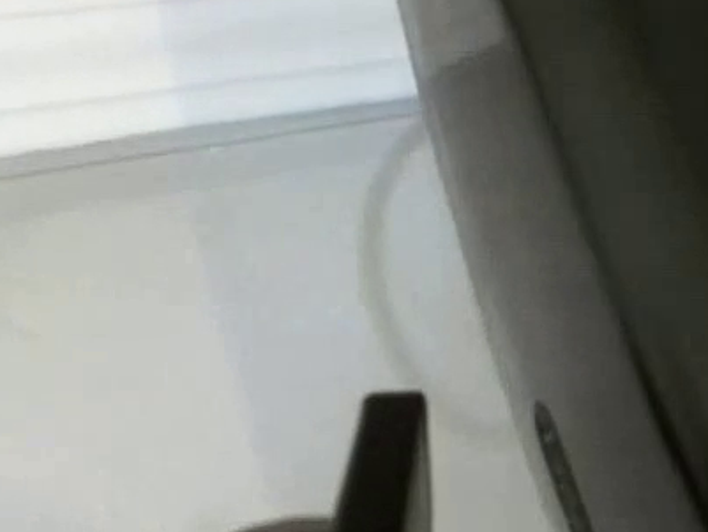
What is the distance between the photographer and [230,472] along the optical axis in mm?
370

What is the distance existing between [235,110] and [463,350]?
0.101m

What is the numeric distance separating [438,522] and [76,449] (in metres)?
0.104

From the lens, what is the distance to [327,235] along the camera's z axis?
1.327 ft

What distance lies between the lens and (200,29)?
409mm

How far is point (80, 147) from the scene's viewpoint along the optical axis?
383mm

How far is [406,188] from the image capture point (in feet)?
1.373

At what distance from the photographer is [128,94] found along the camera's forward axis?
15.48 inches

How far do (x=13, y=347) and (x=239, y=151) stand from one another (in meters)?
0.090

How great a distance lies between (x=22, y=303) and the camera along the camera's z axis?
37.1 cm

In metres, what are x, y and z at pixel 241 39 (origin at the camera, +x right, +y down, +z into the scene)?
(-0.034, -0.069, 0.412)

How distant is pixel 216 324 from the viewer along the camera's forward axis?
15.14 inches

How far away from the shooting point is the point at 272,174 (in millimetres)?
407

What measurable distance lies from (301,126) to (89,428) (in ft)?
0.377

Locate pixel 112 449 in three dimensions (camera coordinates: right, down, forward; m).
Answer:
(-0.064, 0.050, 0.363)

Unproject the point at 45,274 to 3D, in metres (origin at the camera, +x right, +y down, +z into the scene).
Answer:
(-0.084, 0.003, 0.376)

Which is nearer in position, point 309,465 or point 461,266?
point 309,465

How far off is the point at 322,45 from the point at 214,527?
15.6 cm

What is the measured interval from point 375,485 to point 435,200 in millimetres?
291
